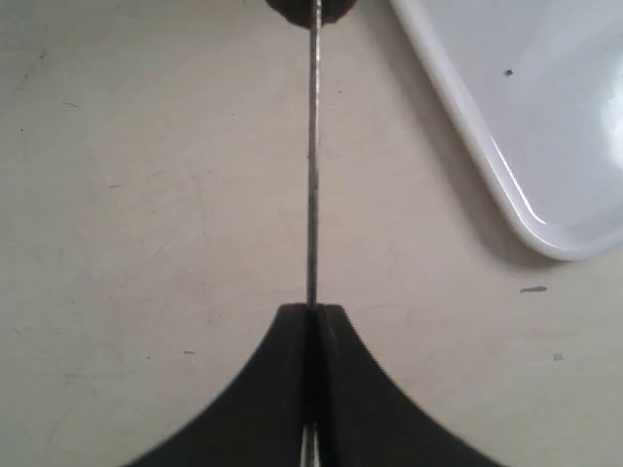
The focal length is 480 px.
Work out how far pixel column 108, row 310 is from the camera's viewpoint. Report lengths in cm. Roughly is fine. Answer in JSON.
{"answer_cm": 21}

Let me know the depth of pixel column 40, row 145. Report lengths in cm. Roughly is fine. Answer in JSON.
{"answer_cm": 23}

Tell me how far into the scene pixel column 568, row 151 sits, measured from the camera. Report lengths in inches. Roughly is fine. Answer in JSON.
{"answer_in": 10}

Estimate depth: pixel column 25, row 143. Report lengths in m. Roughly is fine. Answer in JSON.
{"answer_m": 0.23}

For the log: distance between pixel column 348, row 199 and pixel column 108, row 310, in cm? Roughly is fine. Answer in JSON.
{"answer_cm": 12}

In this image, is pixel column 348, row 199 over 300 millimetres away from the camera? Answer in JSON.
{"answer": false}

